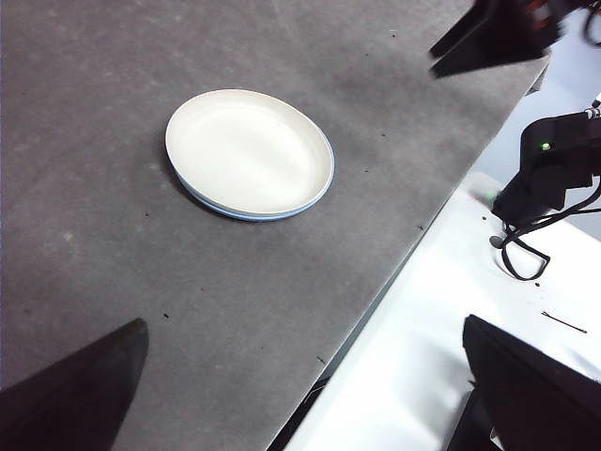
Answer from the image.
To line up with the blue plate at (246, 212), the gripper must shift left.
Measured sideways from the fingers, the position of the white plate at (249, 151) is 3.0 in to the left.
Counting only the direction the gripper points, the white plate at (249, 151) is ahead of the jaw tips by 17.4 in.
To be level with the blue plate at (246, 212), the gripper must still advance 13.8 in.
